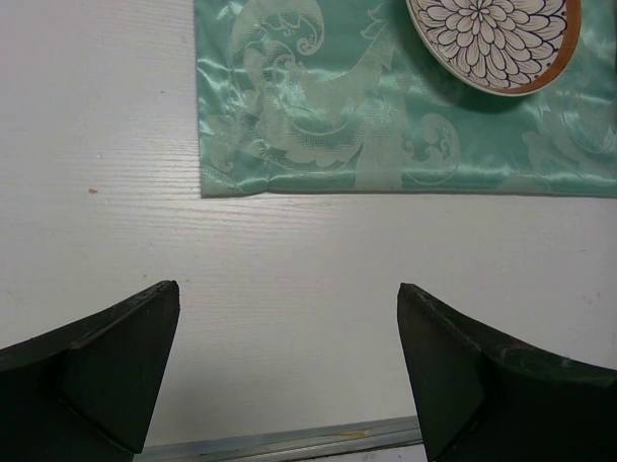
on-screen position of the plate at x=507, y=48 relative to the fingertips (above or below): Above
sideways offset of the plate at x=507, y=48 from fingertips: Right 0.223 metres
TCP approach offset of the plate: 0.350 metres
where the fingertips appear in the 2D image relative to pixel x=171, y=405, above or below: Above
